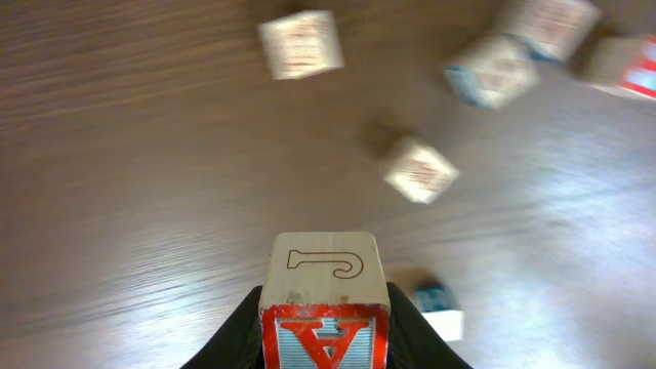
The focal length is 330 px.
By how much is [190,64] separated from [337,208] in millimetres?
142

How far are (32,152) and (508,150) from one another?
13.34 inches

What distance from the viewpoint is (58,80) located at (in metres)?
0.214

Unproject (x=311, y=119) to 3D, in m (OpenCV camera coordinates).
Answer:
(-0.012, -0.045, 0.229)

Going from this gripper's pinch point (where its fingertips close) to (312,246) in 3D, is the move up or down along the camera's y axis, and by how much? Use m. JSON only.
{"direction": "up", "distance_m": 0.017}

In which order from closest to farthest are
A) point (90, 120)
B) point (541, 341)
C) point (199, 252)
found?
point (90, 120), point (199, 252), point (541, 341)

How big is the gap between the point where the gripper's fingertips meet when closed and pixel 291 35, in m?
0.145

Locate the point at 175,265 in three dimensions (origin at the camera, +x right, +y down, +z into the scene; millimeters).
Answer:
(-123, 65, 267)

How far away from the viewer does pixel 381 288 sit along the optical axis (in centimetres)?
7.8

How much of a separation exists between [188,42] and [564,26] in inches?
8.76

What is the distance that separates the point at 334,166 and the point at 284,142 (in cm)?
4.0

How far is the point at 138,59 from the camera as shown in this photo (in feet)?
0.694

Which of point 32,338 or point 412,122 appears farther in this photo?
point 32,338

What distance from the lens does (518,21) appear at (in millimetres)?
199

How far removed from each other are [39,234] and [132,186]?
88mm

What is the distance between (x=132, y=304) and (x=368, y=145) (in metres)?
0.237

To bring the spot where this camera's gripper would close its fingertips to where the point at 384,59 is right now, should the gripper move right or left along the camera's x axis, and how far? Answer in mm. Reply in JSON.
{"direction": "right", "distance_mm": 37}

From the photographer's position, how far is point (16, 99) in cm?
21.7

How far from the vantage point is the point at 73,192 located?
0.241 metres

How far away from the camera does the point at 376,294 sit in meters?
0.076

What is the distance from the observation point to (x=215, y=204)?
249 mm

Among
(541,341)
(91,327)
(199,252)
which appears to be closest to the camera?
(199,252)

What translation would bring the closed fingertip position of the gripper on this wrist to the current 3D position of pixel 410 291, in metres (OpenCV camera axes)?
(0.070, 0.057, 0.188)

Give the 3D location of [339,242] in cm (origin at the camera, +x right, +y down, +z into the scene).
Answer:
(0.3, 1.6, 9.3)

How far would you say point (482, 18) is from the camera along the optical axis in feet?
0.689

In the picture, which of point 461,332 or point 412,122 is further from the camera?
point 461,332

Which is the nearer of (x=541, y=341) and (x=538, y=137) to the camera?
(x=538, y=137)
